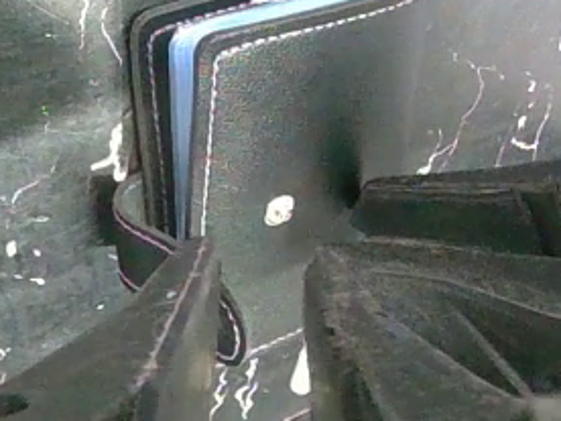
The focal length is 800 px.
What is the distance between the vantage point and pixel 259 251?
0.201m

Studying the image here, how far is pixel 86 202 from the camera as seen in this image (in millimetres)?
187

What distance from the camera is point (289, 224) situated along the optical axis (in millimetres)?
202

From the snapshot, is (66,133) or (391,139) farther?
(391,139)

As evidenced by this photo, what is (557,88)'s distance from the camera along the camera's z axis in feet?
0.908

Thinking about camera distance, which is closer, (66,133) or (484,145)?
(66,133)

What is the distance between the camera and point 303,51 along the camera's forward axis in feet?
0.558

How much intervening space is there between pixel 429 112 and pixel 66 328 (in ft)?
0.404

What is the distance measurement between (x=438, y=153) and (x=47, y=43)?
139 mm

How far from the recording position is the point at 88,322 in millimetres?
209

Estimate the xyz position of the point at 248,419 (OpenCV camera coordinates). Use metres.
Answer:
(-0.011, 0.072, 0.279)

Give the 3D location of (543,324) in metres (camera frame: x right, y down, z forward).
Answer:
(0.053, 0.023, 0.163)

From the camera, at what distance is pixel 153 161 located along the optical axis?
0.180 metres

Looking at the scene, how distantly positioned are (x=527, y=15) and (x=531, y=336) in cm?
11.9

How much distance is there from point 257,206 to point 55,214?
0.153 ft

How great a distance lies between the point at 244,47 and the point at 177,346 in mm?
83

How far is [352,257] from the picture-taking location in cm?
18.8

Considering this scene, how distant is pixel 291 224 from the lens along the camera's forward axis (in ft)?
0.662

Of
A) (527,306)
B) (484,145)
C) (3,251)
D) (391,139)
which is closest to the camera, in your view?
(527,306)

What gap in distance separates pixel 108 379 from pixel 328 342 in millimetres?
27

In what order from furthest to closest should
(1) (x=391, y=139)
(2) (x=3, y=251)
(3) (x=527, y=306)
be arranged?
1. (1) (x=391, y=139)
2. (2) (x=3, y=251)
3. (3) (x=527, y=306)

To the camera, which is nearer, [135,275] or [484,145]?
[135,275]

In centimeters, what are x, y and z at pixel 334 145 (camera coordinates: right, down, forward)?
(1.3, -1.6, 19.3)
